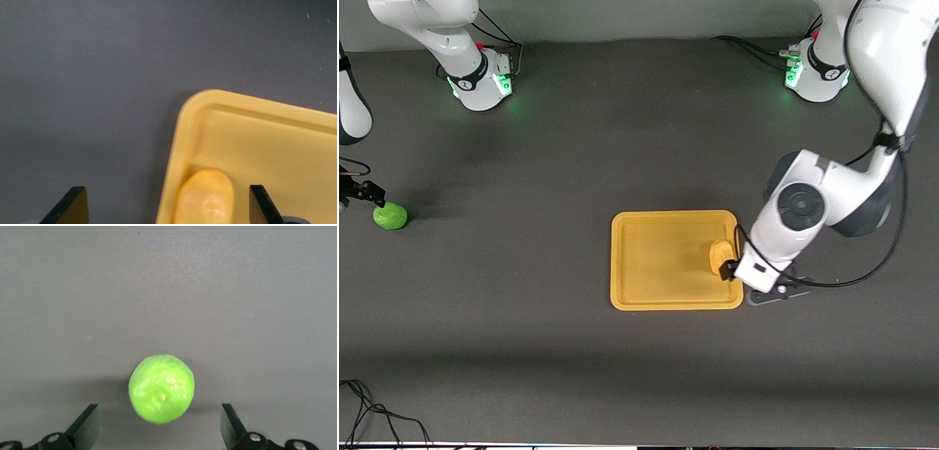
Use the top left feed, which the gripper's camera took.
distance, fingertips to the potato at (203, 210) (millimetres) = 119
